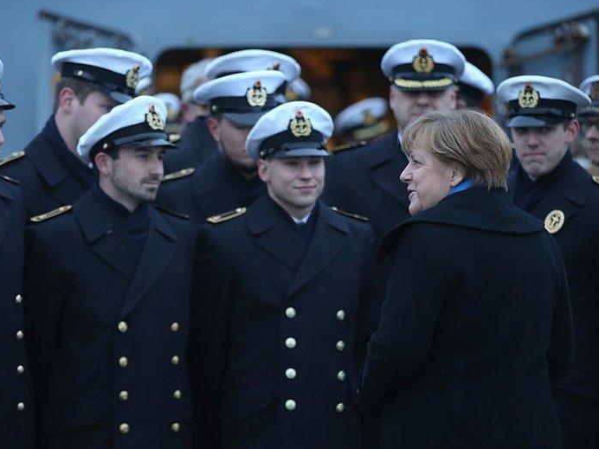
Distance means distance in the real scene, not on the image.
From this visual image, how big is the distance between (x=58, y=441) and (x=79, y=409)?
0.49 ft

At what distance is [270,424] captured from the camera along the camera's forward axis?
8.81 metres

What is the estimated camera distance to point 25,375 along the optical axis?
27.3 feet

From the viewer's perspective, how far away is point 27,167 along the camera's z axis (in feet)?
31.8

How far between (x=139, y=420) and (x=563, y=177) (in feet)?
7.28

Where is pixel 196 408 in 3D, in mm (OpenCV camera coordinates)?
(-380, 678, 9272)

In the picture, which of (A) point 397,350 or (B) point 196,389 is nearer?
(A) point 397,350

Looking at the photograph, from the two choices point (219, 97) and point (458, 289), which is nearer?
point (458, 289)

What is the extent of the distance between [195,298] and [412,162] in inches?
87.3

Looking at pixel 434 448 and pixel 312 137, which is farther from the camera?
pixel 312 137

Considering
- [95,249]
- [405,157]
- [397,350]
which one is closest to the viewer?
[397,350]

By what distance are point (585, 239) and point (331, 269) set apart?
1.03m

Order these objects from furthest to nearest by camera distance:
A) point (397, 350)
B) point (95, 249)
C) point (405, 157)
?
point (405, 157) → point (95, 249) → point (397, 350)

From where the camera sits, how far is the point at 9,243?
840cm

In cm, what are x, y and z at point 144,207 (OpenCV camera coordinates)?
(-55, -6, 899)

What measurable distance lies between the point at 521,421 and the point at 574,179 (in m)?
3.21

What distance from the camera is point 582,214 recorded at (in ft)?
31.1

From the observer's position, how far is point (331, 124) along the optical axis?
31.6ft

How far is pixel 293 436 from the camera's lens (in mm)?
8751

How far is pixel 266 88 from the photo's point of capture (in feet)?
35.0

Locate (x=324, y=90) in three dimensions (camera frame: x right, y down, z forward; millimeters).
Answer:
(205, -1114, 20922)

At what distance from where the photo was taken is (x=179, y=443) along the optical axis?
28.5 feet

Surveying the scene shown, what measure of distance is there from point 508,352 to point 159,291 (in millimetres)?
2271
